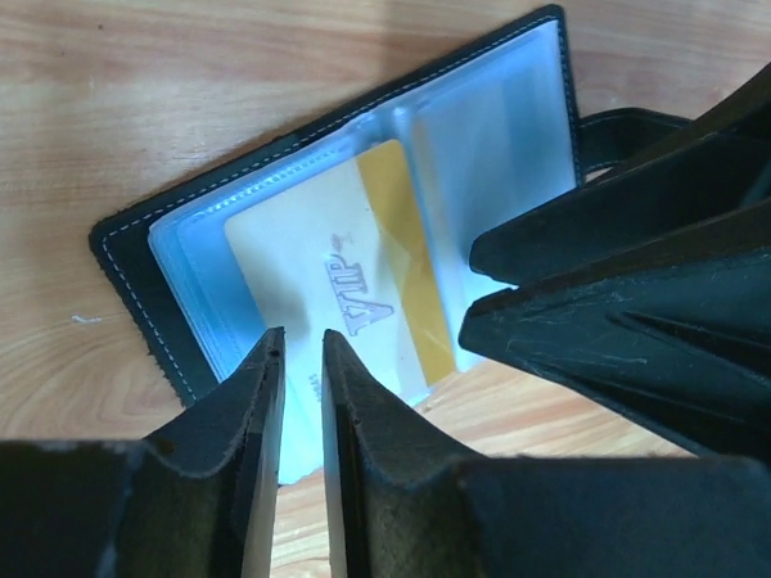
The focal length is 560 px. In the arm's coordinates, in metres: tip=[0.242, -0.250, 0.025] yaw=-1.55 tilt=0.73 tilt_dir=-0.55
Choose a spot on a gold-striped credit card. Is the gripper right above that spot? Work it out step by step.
Gold-striped credit card: at (343, 270)
Spot straight below the gripper: (289, 330)
Error right in the picture: about 0.016 m
Error up in the picture: about 0.016 m
Picture right, in the arm's axes = (cos(yaw), sin(yaw)) = (cos(-1.55), sin(-1.55)) = (0.021, -1.000)
Picture up, in the arm's axes = (-sin(yaw), cos(yaw)) = (1.000, 0.021)
Move = error right * picture right + error up * picture up = 0.016 * (0.021, -1.000) + 0.016 * (1.000, 0.021) = (0.016, -0.016) m
New position = tip + move = (0.242, -0.250) + (0.016, -0.016) = (0.258, -0.266) m
Length of the move = sqrt(0.016^2 + (-0.016)^2) = 0.023 m
Lined up (within 0.02 m)? 0.023 >= 0.02, so no
